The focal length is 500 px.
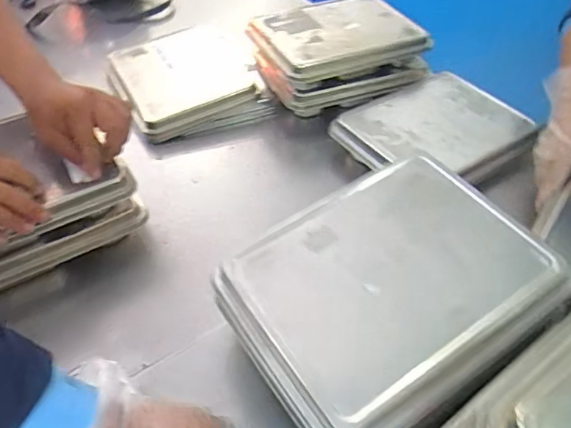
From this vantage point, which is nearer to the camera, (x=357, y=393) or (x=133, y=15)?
(x=357, y=393)

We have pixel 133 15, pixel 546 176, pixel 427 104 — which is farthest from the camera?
pixel 133 15

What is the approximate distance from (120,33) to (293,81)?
590mm

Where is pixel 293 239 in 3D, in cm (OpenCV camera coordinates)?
(0.8, 2.5, 49.5)

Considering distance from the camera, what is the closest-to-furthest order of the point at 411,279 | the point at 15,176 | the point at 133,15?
the point at 411,279 → the point at 15,176 → the point at 133,15

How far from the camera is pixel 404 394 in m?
0.395

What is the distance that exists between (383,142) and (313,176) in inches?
4.91

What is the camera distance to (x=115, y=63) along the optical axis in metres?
0.997

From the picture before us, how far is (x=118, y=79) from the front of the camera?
97.8 cm

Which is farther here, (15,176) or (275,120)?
(275,120)

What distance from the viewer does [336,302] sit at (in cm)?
45.1

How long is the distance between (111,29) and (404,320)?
106.6cm

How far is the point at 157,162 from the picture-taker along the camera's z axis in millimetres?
816

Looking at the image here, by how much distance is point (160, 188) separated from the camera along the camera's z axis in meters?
0.770

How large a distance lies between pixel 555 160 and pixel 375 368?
1.512ft

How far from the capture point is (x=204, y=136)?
88.5 centimetres

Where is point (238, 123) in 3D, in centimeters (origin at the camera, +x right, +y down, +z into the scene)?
(-8.6, -16.5, 90.3)

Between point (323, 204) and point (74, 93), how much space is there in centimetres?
32.8

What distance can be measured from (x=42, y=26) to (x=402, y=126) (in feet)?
3.193

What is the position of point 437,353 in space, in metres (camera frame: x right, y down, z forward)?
(0.124, 0.114, 0.406)

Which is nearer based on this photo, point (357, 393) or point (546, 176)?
point (357, 393)

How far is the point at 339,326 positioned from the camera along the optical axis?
43.4cm

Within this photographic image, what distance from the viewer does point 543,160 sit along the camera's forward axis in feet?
2.311
